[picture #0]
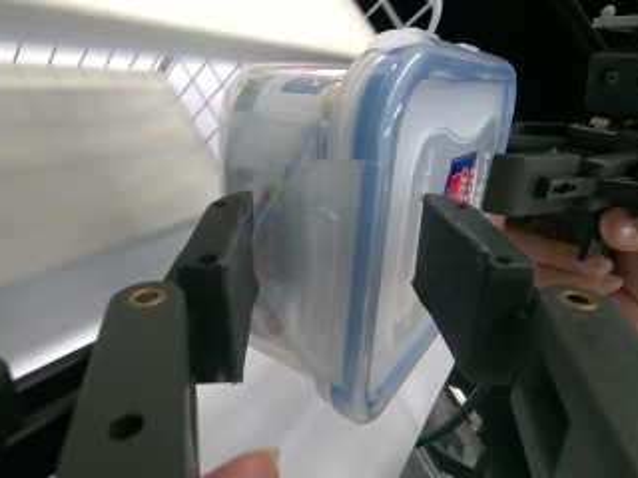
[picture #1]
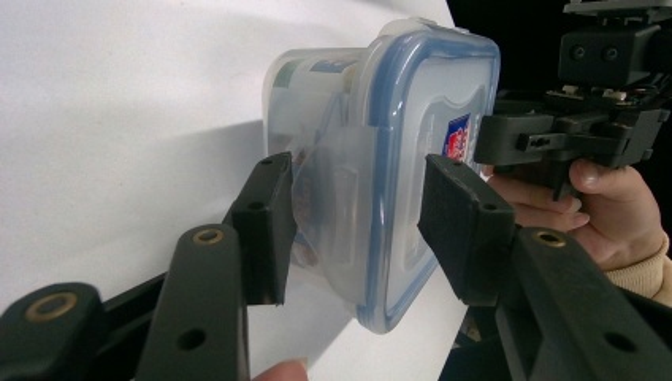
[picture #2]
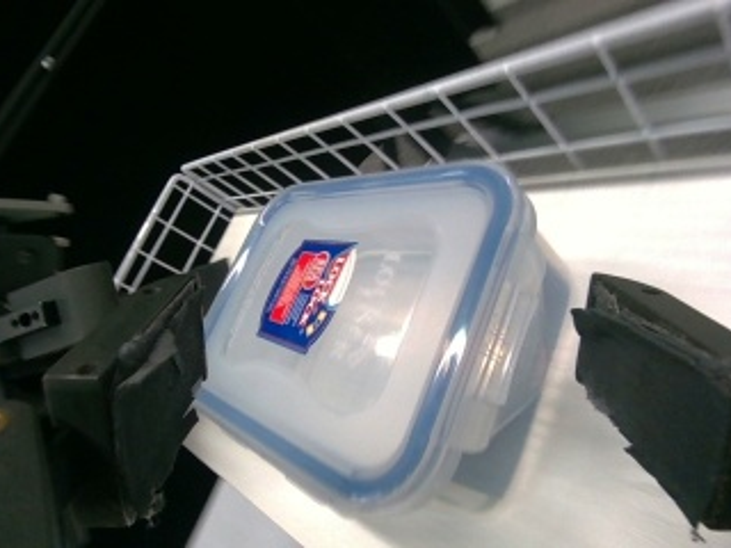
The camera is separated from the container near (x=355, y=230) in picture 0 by 10.2 centimeters.
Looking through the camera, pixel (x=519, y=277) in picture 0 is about 7.6 centimeters away.
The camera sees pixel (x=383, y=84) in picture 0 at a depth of 9.4 centimeters.
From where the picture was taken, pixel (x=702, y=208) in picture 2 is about 25.0 centimeters away.
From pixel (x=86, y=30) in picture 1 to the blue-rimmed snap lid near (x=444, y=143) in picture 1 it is 12.5 centimeters.
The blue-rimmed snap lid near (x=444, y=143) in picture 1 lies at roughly 13.5 centimeters from the camera.
